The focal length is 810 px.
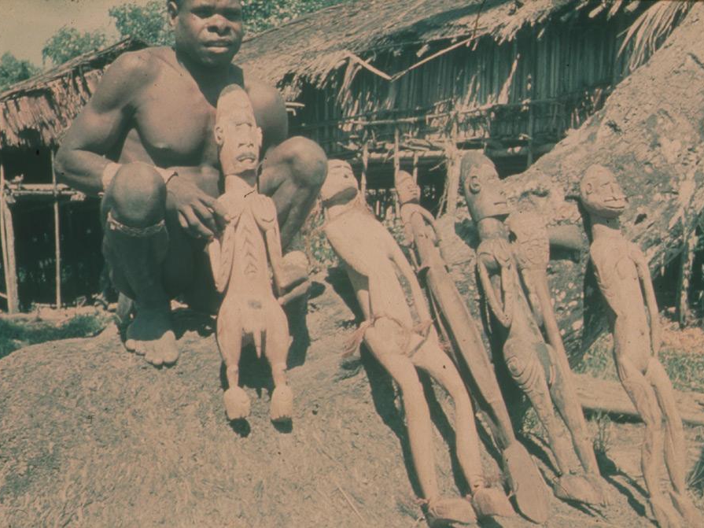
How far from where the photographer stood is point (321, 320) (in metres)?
3.29

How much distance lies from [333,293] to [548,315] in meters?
0.89

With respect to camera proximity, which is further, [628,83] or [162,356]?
[628,83]

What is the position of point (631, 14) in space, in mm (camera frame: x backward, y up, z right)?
(-6737, 2071, 2320)

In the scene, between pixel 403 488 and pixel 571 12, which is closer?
pixel 403 488

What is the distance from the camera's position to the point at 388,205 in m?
9.93

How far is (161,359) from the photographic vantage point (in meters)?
2.93

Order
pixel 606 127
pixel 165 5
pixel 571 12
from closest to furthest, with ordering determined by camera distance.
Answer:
pixel 165 5 < pixel 606 127 < pixel 571 12

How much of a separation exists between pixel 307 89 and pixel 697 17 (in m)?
5.76

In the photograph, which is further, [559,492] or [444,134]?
[444,134]

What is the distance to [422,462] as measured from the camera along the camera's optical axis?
104 inches

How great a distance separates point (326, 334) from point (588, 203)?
1.16 meters

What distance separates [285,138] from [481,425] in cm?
141

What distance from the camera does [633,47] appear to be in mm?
6870

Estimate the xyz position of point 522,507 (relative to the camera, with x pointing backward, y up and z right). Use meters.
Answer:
(-2.74, -0.82, 0.58)

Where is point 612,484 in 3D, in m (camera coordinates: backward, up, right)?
(-3.24, -0.88, 1.04)

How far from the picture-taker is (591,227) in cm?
328

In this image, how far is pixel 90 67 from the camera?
346 inches

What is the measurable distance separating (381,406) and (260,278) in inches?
27.9

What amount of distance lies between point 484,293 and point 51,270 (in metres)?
11.1

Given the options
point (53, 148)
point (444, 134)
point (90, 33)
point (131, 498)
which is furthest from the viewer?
point (90, 33)

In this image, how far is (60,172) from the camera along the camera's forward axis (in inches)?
121

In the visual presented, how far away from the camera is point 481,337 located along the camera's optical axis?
10.5 ft
